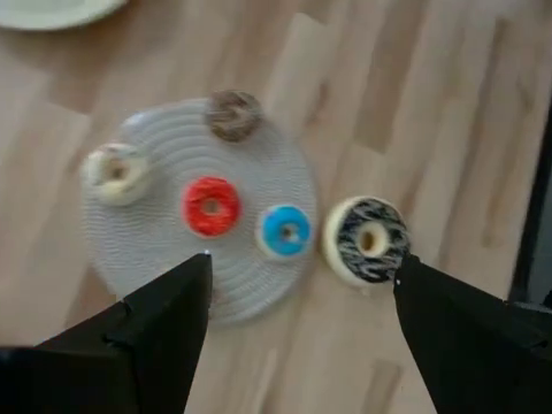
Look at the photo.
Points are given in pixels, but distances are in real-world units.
Between the spot at (199, 145) and the spot at (99, 197), how far is it? 9.4 centimetres
Depth estimate for the spot at (137, 217), please. 31.4 centimetres
Distance of the spot at (406, 246) from camera < 60 centimetres? Answer yes or no. Yes
Estimate depth: the spot at (99, 197). 29.1 centimetres
What is the distance between the camera and the spot at (230, 123)? 31.9 centimetres
